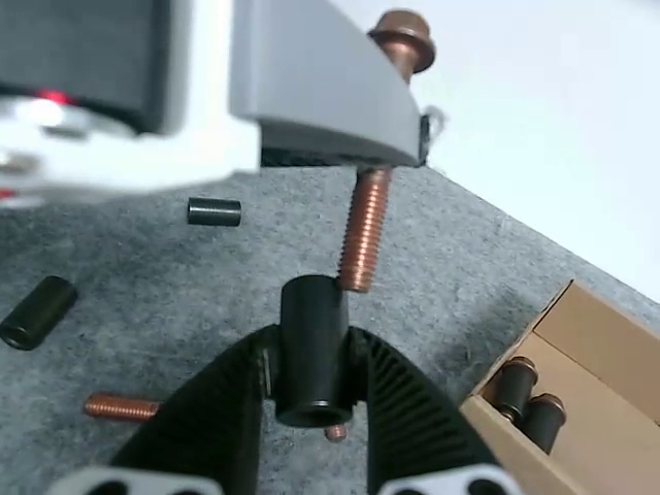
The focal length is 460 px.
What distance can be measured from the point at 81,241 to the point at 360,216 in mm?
219

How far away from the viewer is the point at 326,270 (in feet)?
1.027

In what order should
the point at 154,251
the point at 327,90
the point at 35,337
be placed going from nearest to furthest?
the point at 327,90, the point at 35,337, the point at 154,251

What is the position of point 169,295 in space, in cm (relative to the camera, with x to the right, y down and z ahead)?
(-9.5, 2.6, 25.6)

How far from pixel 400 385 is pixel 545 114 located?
383 millimetres

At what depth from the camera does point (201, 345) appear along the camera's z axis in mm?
238

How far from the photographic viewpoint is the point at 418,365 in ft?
0.893

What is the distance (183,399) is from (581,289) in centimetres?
28.0

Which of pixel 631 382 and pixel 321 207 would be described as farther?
pixel 321 207

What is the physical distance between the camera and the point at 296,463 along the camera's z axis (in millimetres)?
206

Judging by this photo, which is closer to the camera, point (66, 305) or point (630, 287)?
point (66, 305)

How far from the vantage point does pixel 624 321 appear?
29.0cm

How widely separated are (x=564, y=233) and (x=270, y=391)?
0.403 m

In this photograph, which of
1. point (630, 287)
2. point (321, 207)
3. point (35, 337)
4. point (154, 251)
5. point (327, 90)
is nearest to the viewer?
point (327, 90)

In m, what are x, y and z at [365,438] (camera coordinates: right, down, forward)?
(0.011, 0.092, 0.225)

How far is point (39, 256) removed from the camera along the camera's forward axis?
251 mm

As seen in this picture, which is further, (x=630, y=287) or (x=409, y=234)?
(x=630, y=287)

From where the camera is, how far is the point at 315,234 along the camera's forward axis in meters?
0.340

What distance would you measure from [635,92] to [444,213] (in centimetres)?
17.6

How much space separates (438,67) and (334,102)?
0.421 m

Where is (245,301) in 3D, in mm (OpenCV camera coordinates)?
(-56, 31, 269)

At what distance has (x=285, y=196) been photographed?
0.368 meters

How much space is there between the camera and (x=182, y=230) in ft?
0.986
